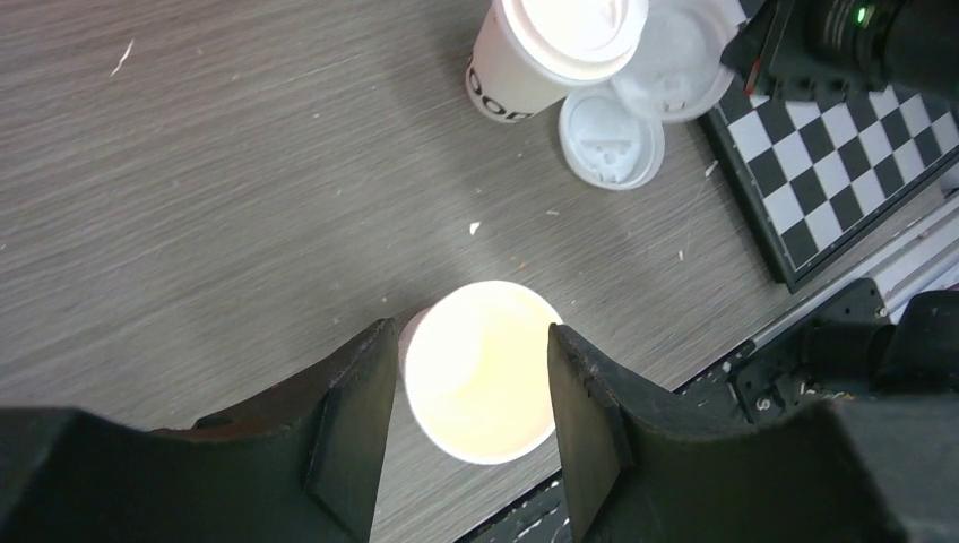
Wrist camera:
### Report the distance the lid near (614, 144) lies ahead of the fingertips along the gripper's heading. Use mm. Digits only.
252

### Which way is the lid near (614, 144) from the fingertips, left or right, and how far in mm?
112 right

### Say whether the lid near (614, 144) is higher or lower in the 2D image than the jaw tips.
higher

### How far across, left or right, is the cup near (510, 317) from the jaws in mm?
19 right

